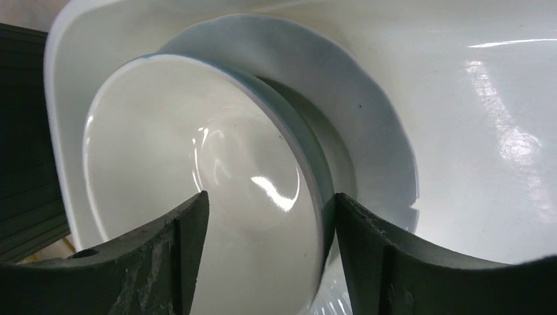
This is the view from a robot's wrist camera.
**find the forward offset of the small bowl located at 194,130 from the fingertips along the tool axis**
2.7 in

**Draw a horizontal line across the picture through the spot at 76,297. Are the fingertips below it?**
No

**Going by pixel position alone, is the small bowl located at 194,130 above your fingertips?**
Yes

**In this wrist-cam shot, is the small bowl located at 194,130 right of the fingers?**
No

